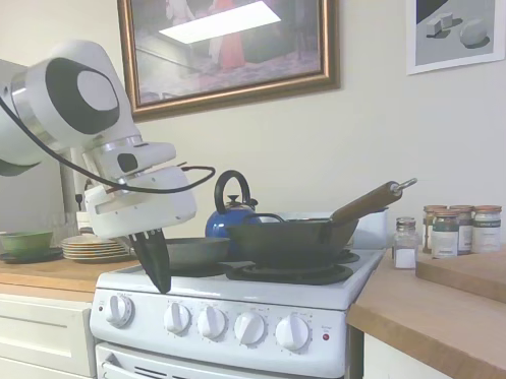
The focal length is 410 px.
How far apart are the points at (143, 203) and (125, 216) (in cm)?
4.7
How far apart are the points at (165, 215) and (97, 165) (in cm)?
11.2
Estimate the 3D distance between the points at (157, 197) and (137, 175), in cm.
3.7
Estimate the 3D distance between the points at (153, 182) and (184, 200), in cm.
4.5
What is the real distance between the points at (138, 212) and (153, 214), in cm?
2.8
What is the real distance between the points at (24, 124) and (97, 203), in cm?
18.4
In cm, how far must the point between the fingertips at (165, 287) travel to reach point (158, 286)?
1.2
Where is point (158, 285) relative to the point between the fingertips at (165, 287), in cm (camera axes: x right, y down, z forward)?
-0.9, -0.4, -0.8
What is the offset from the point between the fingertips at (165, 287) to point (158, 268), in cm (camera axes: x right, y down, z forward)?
-0.7, -2.9, -2.4
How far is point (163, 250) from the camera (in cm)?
58.6
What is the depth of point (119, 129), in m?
0.524
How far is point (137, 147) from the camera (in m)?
0.524
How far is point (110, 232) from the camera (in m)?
0.605
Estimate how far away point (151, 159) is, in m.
0.499
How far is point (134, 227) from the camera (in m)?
0.567
